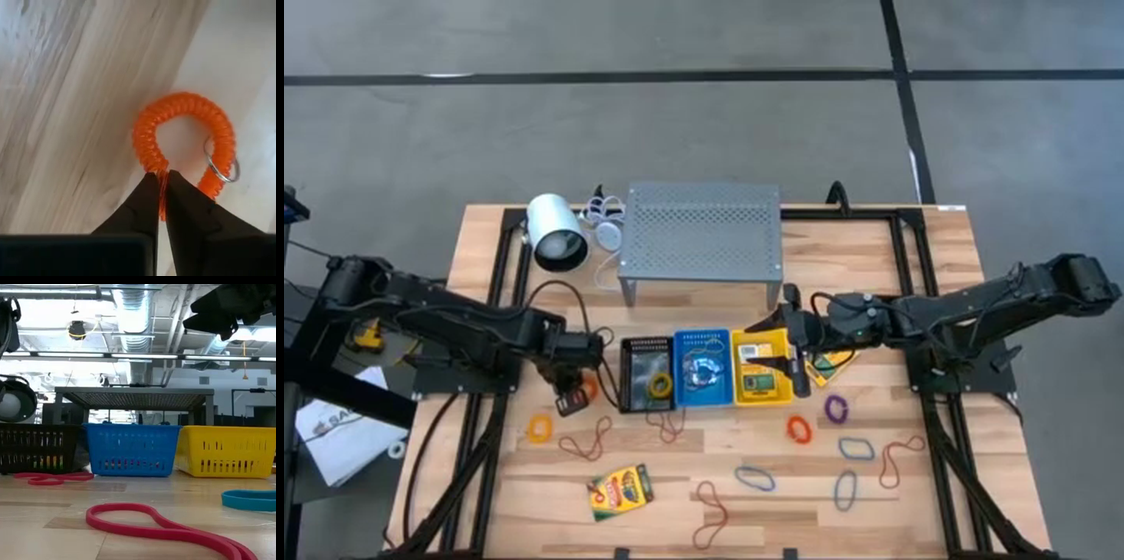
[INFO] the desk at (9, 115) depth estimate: 10 cm
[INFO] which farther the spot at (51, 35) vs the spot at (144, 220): the spot at (51, 35)
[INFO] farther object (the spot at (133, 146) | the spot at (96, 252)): the spot at (133, 146)
